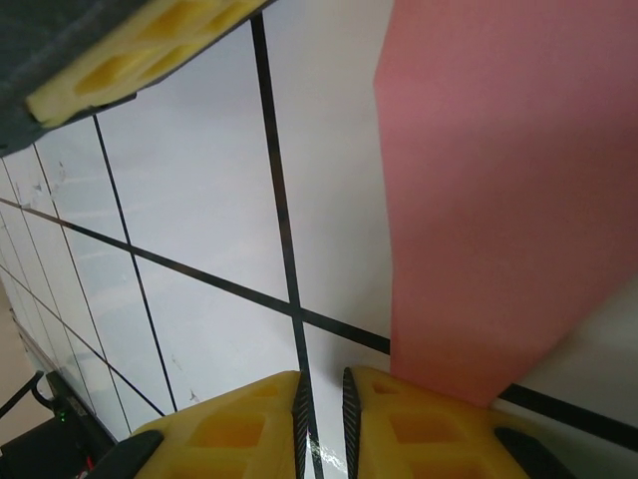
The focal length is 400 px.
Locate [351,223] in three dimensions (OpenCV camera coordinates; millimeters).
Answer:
(7, -4, 79)

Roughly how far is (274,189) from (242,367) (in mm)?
69

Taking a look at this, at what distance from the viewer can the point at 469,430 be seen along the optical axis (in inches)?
2.46

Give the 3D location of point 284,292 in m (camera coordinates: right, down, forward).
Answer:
(-0.009, 0.013, 0.101)

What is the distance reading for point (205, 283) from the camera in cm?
12.9

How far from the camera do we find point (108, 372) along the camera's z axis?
0.272 m

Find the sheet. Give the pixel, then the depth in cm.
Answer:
(478, 181), 5.9 cm

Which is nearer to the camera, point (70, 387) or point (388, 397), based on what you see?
point (388, 397)

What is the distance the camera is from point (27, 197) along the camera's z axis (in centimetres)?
26.9

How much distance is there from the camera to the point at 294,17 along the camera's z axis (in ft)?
0.236

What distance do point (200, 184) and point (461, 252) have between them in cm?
7.6

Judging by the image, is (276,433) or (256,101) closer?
(276,433)

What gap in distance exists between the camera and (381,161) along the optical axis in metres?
0.069

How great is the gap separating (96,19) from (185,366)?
0.155 m

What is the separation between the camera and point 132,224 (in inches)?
6.13

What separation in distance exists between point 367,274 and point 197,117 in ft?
0.202

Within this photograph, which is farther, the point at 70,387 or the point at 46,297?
the point at 70,387

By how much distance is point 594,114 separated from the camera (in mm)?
47
